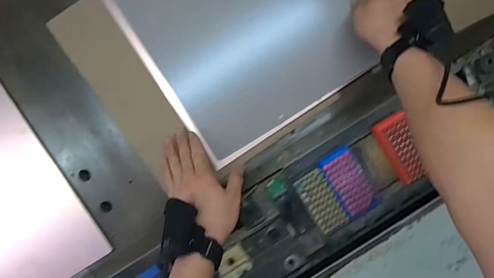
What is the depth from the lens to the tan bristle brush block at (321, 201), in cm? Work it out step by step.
Edges: (304, 174), (337, 229)
True span parallel to the image plane: about 10.6 cm
Span in pixels = sqrt((337 - 304)^2 + (229 - 174)^2) = 64 px
Focal length: about 370 px
Distance = focal length * true span / span in pixels = 370 * 10.6 / 64 = 61.3 cm
